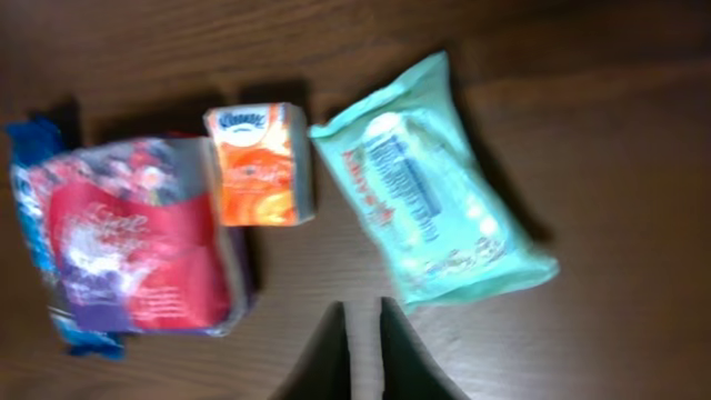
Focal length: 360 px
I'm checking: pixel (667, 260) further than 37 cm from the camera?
Nope

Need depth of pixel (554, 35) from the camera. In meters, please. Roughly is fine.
0.17 m

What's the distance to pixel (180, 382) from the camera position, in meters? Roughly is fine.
0.29 m

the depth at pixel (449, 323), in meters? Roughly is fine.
0.22 m

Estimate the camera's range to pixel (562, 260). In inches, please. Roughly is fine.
7 in

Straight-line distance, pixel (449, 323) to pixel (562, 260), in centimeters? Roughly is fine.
7 cm

